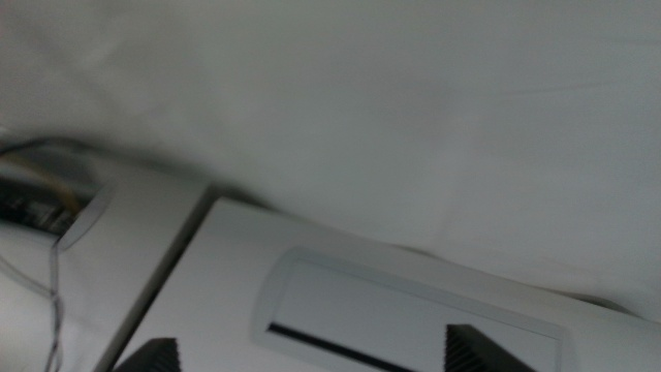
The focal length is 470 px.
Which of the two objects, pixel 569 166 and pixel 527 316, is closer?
pixel 569 166

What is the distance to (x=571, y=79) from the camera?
0.918ft

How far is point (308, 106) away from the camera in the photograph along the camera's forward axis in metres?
0.385

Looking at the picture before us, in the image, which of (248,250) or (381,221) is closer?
(381,221)

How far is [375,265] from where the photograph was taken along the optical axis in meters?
0.546

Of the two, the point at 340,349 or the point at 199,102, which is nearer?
the point at 199,102

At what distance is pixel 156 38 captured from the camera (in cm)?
38.2

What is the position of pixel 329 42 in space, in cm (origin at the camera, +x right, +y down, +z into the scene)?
(-0.4, -9.9, 31.9)

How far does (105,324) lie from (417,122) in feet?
1.360

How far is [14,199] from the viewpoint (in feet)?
2.042

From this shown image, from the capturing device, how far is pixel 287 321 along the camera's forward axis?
520mm

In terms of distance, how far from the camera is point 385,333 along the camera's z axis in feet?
1.642

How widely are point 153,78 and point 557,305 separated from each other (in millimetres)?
471

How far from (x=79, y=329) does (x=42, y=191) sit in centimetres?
21.5

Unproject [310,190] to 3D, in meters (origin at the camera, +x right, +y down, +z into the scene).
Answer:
(-0.028, 0.002, 0.515)

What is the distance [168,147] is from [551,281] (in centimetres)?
45.8

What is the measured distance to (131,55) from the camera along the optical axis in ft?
1.357

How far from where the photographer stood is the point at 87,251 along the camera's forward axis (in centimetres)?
57.9

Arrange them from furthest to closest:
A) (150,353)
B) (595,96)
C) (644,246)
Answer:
(644,246), (595,96), (150,353)

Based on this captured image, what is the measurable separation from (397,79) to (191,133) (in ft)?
0.873

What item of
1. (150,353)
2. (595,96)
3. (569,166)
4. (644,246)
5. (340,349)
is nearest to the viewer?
(150,353)

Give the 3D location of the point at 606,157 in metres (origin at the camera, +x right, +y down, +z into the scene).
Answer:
(0.187, -0.021, 0.324)

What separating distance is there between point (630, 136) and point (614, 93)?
0.041m
